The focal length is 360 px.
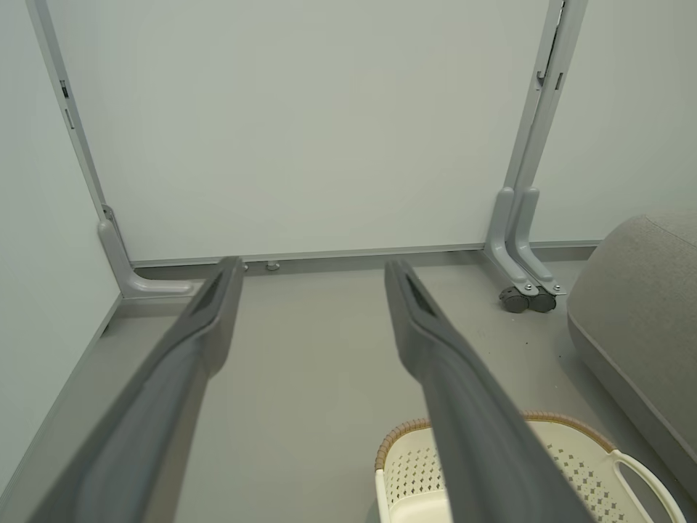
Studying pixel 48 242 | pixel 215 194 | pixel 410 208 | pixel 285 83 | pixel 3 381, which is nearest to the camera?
pixel 3 381

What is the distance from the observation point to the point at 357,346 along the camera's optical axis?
0.763m

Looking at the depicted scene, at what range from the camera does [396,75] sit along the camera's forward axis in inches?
28.31

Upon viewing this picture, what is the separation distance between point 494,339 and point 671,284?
340mm

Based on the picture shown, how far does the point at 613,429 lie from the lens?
0.640m

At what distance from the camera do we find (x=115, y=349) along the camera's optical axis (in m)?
0.703

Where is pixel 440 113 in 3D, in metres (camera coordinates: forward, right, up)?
(0.779, 0.198, 0.318)

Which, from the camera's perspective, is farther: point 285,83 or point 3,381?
point 285,83

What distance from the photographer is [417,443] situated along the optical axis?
47.0 cm

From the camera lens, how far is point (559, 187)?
93.2cm

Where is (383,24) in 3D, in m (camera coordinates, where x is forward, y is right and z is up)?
(0.663, 0.068, 0.449)

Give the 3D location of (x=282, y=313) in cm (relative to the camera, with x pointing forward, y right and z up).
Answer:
(83.2, -15.4, -12.2)

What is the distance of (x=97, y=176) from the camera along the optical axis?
2.295 ft

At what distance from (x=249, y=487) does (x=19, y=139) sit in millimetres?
607

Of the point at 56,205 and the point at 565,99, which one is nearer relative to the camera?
the point at 56,205

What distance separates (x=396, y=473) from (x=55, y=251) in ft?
1.985

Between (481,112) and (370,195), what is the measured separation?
29.2 cm

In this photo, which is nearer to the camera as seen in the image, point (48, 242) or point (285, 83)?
point (48, 242)

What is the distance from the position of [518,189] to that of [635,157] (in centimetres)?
29.6

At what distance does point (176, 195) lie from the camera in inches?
29.91

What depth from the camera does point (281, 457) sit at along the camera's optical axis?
560mm

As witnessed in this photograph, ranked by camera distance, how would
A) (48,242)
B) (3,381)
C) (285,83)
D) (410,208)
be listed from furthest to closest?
1. (410,208)
2. (285,83)
3. (48,242)
4. (3,381)

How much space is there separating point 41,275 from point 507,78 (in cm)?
93.8
